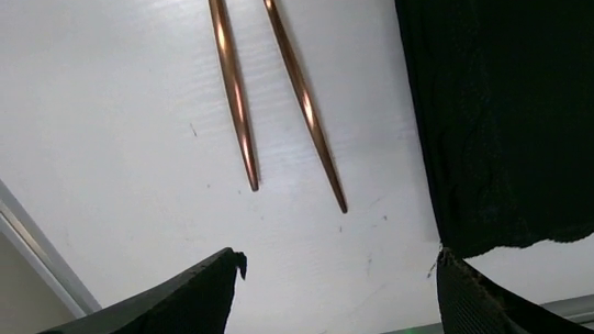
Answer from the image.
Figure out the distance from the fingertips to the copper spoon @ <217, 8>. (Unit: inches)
roughly 6.0 in
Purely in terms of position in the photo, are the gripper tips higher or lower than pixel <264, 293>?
higher
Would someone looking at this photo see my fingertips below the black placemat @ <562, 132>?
yes
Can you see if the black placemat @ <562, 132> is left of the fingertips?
no
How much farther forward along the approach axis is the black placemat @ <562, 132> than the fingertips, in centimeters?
roughly 11.6 cm
